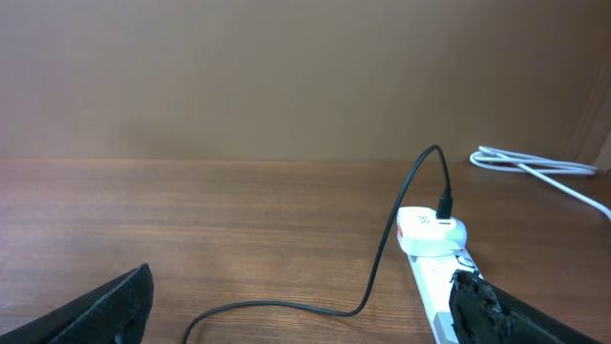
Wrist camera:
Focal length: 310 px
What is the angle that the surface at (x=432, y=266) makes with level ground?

14 degrees

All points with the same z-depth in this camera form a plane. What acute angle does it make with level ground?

64 degrees

